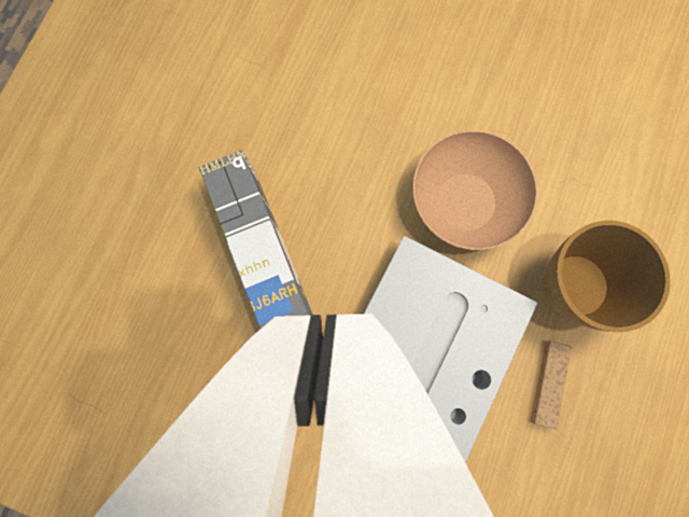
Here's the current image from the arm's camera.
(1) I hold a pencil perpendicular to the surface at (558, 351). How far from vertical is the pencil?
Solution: About 0°
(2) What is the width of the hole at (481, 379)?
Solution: About 1.5 centimeters
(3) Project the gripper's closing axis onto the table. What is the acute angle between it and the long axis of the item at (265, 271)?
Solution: About 68°
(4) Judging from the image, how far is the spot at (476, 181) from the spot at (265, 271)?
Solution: About 20.0 centimeters
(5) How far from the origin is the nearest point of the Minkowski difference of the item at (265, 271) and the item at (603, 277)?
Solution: About 17.9 centimeters
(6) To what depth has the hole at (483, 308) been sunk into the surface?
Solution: About 0.3 centimeters
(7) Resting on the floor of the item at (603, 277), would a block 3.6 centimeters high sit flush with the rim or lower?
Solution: Yes
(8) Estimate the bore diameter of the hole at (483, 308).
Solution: About 0.7 centimeters
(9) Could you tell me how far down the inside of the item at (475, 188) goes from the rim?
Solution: About 3.7 centimeters
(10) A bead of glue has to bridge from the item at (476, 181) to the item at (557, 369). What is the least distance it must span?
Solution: About 8.9 centimeters
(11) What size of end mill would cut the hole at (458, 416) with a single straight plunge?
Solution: About 1.2 centimeters
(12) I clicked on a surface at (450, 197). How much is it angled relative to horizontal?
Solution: About 0°
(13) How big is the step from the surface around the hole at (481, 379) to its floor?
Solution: About 2.9 centimeters
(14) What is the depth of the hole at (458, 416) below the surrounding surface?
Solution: About 2.0 centimeters
